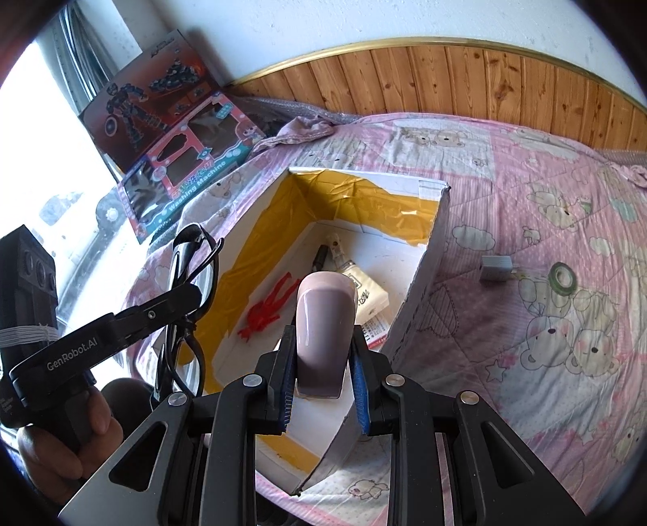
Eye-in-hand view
In relation to the mauve case seen at x=325, y=327, is the yellow-lined box seen at x=429, y=259 right or left in the image? right
Does moving the mauve case seen at x=325, y=327 to where the yellow-lined box seen at x=429, y=259 is mean moving it farther from the camera or closer to the camera? farther
Is the mauve case seen at x=325, y=327 narrow enough to fit in a gripper that opens to 0.9cm? nope
